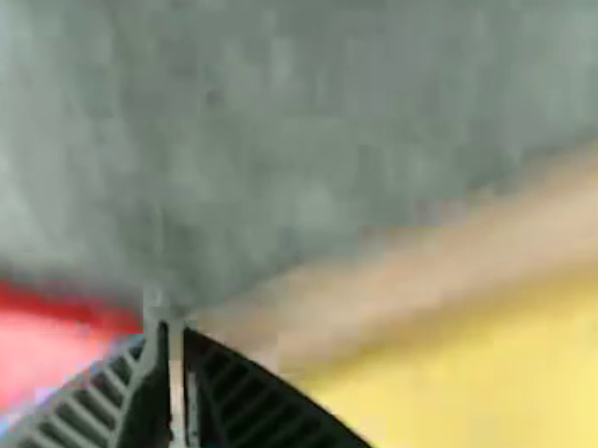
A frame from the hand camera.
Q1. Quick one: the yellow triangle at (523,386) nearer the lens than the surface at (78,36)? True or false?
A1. false

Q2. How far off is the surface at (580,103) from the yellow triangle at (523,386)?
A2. about 2.2 inches

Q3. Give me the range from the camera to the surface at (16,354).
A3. about 5.2 inches

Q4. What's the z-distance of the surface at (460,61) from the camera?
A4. about 4.8 inches

